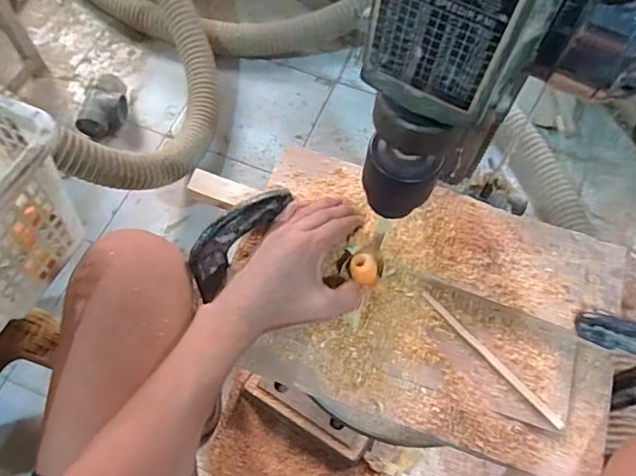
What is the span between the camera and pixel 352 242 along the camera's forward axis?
482mm

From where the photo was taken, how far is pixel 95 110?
3.571 ft

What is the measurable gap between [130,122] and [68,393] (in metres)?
0.88

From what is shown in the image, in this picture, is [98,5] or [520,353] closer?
[520,353]

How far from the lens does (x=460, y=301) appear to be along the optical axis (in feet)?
1.59

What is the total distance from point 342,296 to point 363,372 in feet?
0.25

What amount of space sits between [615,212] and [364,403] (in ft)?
2.96

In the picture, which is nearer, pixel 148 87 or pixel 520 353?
pixel 520 353

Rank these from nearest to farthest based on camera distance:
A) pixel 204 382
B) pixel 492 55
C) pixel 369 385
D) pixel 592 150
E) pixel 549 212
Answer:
1. pixel 492 55
2. pixel 204 382
3. pixel 369 385
4. pixel 549 212
5. pixel 592 150

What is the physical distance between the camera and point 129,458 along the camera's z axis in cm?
33.1

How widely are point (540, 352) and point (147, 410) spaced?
342mm

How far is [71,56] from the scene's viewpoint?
4.049 ft

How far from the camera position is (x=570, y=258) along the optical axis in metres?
0.52

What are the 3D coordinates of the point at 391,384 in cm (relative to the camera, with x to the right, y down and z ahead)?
(6.5, 13.0, 44.7)

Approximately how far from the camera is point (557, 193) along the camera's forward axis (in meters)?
1.03

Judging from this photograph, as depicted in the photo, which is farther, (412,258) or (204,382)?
(412,258)

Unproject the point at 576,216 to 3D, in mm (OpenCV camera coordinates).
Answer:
(509, -41, 1023)

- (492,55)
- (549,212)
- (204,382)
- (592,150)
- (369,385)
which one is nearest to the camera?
(492,55)

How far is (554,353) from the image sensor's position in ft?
1.52

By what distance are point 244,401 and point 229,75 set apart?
2.458 feet

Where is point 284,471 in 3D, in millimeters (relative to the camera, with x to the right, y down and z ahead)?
(-57, 396, 840)

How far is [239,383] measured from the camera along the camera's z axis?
0.90 meters

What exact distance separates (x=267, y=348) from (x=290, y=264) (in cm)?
8.8
